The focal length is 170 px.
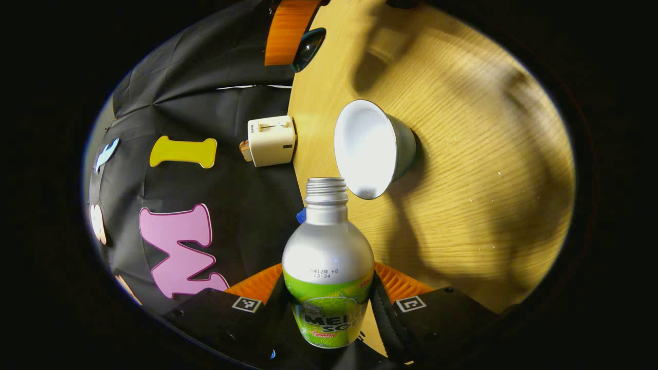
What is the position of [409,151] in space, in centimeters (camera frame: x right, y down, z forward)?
(5.7, -2.8, 10.3)

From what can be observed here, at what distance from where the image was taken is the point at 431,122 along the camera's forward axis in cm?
9.8

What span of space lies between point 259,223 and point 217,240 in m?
0.16

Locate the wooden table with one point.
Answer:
(478, 153)

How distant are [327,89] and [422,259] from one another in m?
0.32

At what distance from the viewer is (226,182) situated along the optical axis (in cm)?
51.3

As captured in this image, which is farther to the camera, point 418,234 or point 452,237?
point 418,234

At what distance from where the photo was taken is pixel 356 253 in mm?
86

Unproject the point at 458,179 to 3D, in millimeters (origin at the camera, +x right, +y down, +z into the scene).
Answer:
(92, -6, 90)

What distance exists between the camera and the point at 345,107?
12.2 cm

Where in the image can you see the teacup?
(370, 148)

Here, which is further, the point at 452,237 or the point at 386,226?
the point at 386,226

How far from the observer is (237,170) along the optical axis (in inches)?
22.14

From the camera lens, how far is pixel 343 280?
78 mm

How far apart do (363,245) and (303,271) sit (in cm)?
4.0

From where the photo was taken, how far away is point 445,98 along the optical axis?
7.6 centimetres

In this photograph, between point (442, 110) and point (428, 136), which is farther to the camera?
point (428, 136)

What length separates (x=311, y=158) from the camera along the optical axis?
421 millimetres

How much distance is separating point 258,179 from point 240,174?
75mm
